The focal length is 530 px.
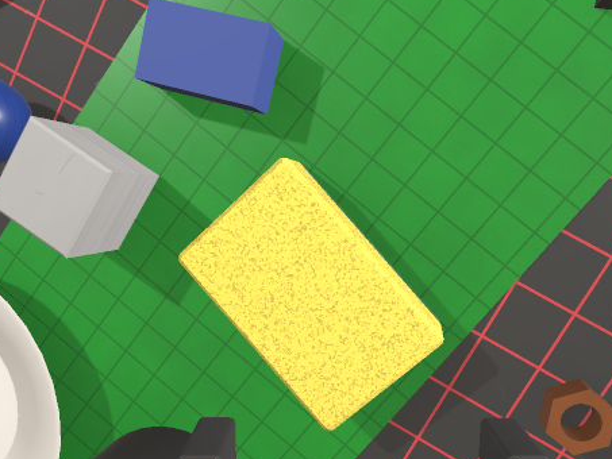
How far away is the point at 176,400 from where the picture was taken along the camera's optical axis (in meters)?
0.264

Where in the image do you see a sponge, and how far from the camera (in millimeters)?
(312,293), 215 millimeters

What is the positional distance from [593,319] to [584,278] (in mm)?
18

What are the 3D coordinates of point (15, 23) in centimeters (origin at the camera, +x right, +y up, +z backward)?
(-14.0, 9.9, -27.0)

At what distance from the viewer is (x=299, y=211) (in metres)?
0.214

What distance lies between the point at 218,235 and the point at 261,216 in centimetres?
2.0

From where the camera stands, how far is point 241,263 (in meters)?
0.221

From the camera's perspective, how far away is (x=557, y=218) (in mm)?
223

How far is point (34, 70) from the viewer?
0.269m

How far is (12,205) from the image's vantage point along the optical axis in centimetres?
22.7

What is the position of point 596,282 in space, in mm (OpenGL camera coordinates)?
(124, -23, -222)

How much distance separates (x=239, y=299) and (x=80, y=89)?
133 mm

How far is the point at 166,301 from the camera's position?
0.262m

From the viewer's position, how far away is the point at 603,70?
0.216 metres

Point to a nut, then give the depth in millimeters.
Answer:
(585, 432), 219 millimeters

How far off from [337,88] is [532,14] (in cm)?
8.6
